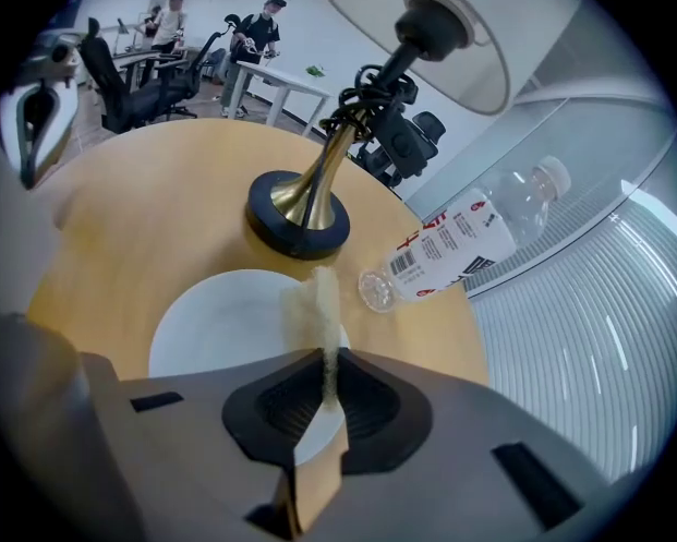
**Question:** The spot at pixel (454, 142) vs the white plate at pixel (209, 326): how much deeper into the scene is the first, in mm?
**Answer:** 1642 millimeters

**Question:** The spot at pixel (379, 157) vs the spot at pixel (181, 240): how much deeper into the scene is the first, in mm?
**Answer:** 1330 millimeters

**Question:** The spot at pixel (407, 187) vs the thin beige scrub sponge at pixel (322, 302): how much deeper into the scene is the first, in mm?
**Answer:** 2279 millimeters

